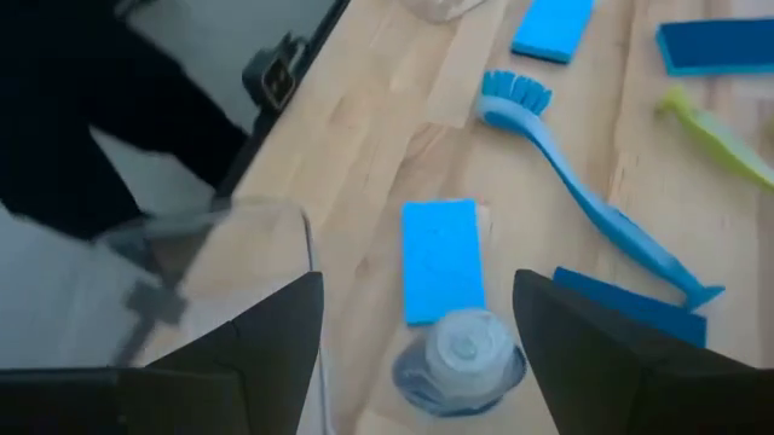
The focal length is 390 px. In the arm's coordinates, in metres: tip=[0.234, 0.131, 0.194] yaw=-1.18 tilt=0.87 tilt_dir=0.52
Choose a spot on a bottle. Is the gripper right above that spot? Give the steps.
Bottle: at (485, 358)
Going straight down, the gripper lands at: (438, 379)
Offset right in the image ≈ 0.020 m
Offset up in the image ≈ -0.012 m (measured in the arm's xy plane; from this camera angle, the point appears above the landing spot)
Image right, in the arm's axes = (cos(yaw), sin(yaw)) = (cos(-1.18), sin(-1.18)) = (0.381, -0.925)
Image up, in the arm's axes = (-sin(yaw), cos(yaw)) = (0.925, 0.381)
Move = offset right · image right + offset up · image up = 0.020 · (0.381, -0.925) + (-0.012) · (0.925, 0.381) = (-0.003, -0.023) m
New position = tip + move = (0.234, 0.131) + (-0.003, -0.023) = (0.231, 0.108) m
Length of the move = √((-0.003)² + (-0.023)²) = 0.023 m
Lined up (within 0.02 m)? 0.023 ≥ 0.02, so no
